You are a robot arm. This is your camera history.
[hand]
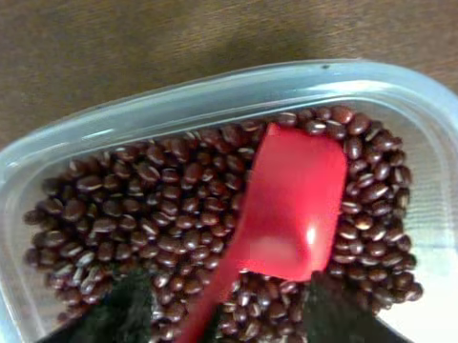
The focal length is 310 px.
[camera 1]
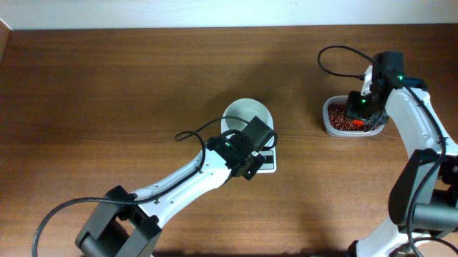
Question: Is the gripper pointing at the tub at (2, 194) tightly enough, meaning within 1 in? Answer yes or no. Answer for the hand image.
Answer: no

